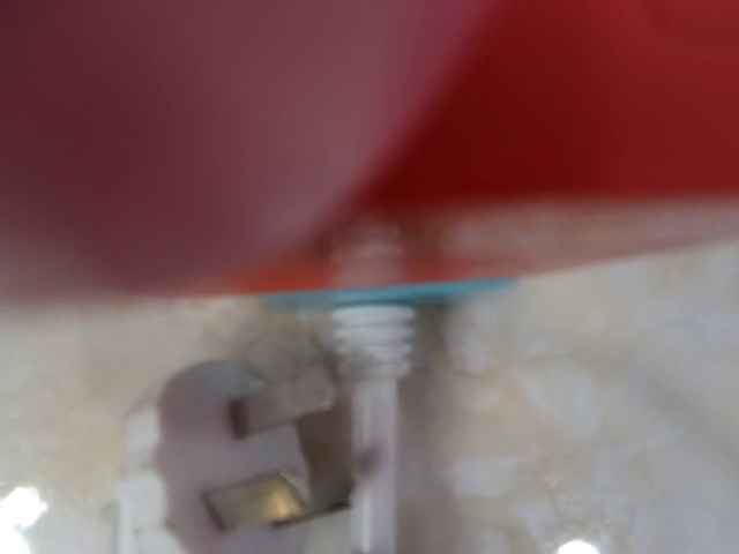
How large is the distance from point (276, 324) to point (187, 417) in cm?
2.9

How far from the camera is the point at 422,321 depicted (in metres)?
0.108

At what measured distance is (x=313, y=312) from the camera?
10.8cm

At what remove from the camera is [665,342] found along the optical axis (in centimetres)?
10.9

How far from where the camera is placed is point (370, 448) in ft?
0.304

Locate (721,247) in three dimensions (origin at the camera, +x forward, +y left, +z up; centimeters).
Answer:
(11.1, -7.4, 0.6)

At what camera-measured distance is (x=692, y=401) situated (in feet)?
0.354

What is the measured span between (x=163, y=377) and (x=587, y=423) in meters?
0.081

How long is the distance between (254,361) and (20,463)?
0.052 metres

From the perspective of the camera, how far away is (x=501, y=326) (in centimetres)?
10.8

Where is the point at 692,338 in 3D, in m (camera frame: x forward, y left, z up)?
(0.109, -0.066, -0.012)

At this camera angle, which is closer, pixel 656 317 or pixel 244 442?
pixel 244 442

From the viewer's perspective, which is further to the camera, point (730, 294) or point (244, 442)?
point (730, 294)

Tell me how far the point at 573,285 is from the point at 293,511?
68 mm

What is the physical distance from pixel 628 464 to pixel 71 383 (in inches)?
4.30

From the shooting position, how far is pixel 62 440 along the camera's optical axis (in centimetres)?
10.4

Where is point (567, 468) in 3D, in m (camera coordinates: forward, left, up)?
(0.106, -0.039, -0.036)

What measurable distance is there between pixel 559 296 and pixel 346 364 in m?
0.043

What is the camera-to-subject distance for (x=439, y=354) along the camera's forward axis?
10.8 centimetres

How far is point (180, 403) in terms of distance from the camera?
8.3 cm
